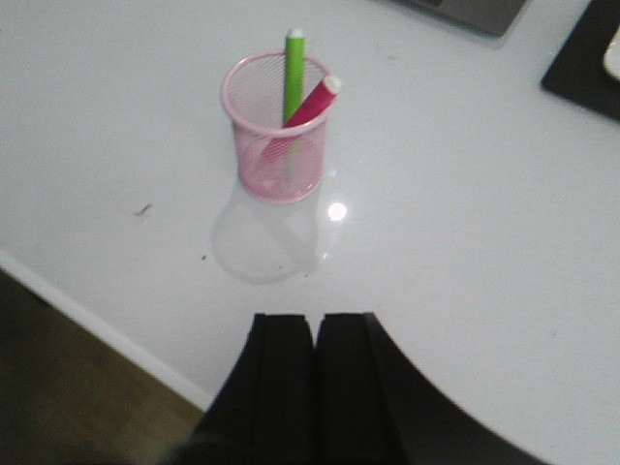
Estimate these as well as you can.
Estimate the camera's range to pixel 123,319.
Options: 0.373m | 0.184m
0.373m
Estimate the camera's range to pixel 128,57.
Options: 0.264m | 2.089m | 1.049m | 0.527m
0.527m
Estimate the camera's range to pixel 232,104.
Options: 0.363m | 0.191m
0.363m
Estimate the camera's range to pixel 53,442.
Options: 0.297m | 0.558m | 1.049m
1.049m
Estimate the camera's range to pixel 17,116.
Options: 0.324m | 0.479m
0.479m
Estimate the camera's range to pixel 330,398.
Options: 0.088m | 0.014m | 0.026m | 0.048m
0.088m
